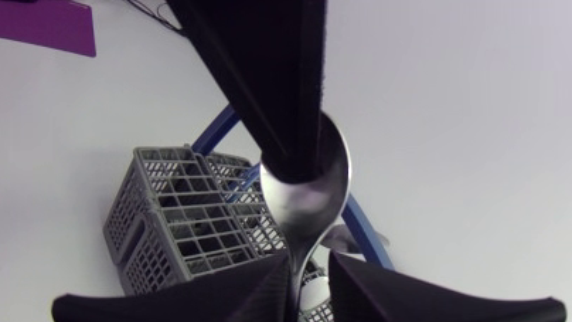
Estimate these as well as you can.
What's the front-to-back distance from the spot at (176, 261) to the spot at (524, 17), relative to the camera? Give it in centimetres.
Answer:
32.8
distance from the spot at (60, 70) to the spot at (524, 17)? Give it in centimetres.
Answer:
94.5
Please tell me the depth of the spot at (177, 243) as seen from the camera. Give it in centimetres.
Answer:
23.2
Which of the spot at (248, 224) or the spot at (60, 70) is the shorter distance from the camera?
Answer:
spot at (248, 224)
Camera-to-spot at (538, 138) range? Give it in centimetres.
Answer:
53.1
